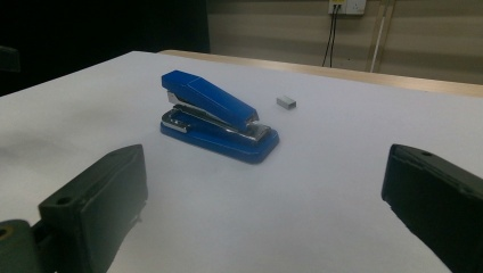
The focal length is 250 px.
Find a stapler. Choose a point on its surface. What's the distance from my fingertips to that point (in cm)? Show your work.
Where the fingertips would meet: pixel (260, 150), depth ≈ 11.2 cm
Stapler: pixel (210, 121), depth ≈ 25.1 cm
Forward = object depth - fingertip depth = 25.1 - 11.2 = 13.9 cm
Right of the fingertips ≈ -4.0 cm
Down from the fingertips ≈ -2.2 cm
Straight-line distance = sqrt(forward^2 + right^2 + down^2) = sqrt(13.9^2 + (-4.0)^2 + (-2.2)^2) = 14.6 cm
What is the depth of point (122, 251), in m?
0.165
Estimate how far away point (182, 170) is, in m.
0.227
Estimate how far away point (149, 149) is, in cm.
25.8
